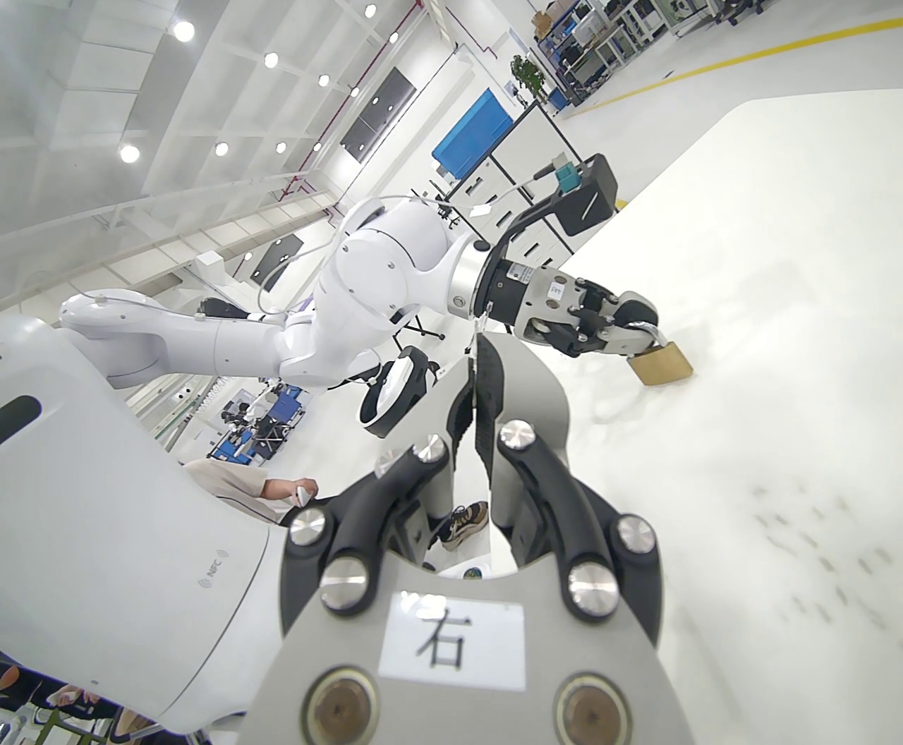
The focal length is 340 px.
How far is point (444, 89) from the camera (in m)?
5.141
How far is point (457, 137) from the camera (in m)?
1.942
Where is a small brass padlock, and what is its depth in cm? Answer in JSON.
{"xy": [662, 362], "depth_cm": 29.4}
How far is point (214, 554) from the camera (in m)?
0.320
